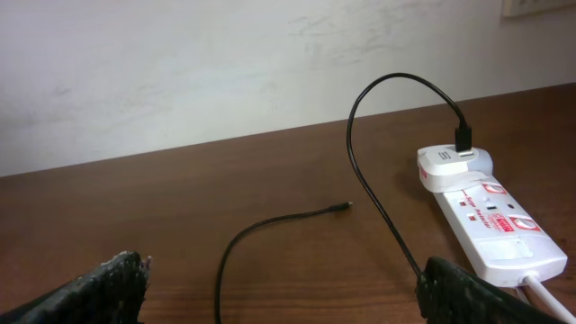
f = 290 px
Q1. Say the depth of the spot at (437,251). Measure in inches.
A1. approx. 11.3 inches

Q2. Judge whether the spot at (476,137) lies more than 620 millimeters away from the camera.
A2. nope

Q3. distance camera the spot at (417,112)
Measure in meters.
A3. approx. 0.568 meters

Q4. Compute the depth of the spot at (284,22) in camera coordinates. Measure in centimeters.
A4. approx. 52.6 centimeters

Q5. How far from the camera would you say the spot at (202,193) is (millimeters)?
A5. approx. 477 millimeters

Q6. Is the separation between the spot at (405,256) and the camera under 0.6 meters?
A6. yep

